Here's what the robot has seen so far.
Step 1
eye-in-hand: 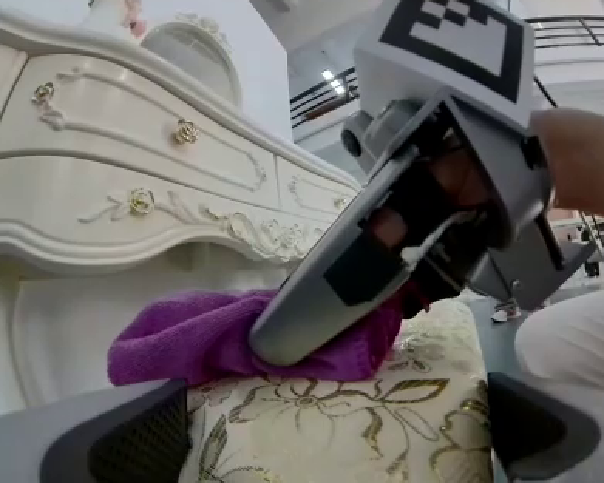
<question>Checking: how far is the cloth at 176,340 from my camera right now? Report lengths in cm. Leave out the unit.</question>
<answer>11.5</answer>
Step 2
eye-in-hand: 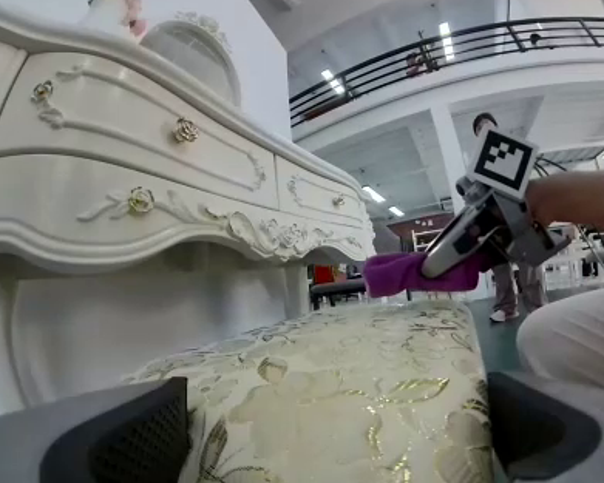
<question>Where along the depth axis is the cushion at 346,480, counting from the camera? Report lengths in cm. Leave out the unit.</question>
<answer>4.2</answer>
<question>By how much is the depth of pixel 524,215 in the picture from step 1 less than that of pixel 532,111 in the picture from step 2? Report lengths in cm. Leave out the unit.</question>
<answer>216.5</answer>
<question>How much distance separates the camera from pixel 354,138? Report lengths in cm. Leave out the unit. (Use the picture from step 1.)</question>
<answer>13.8</answer>
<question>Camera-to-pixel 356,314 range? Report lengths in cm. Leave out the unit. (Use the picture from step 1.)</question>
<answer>9.8</answer>
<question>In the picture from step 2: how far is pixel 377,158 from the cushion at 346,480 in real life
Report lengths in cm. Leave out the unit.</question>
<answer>457.6</answer>
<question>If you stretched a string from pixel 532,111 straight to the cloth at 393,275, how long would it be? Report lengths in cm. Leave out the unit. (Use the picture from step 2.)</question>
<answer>424.3</answer>
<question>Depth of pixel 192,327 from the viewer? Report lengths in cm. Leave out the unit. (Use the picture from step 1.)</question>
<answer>11.7</answer>
